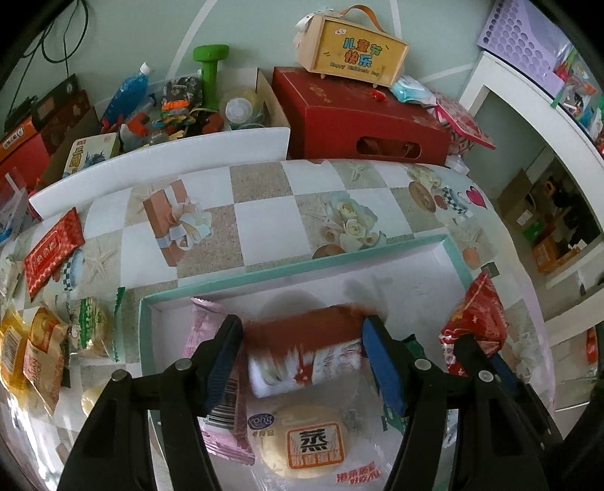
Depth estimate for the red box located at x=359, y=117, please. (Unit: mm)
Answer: 300 millimeters
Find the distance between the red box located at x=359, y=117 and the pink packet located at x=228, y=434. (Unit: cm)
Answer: 39.8 centimeters
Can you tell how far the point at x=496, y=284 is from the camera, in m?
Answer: 0.208 meters
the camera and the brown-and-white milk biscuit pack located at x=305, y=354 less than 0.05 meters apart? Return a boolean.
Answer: false
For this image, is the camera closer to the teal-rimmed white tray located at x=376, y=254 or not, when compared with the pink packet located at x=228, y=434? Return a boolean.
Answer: false
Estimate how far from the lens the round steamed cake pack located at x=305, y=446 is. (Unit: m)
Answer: 0.092 meters
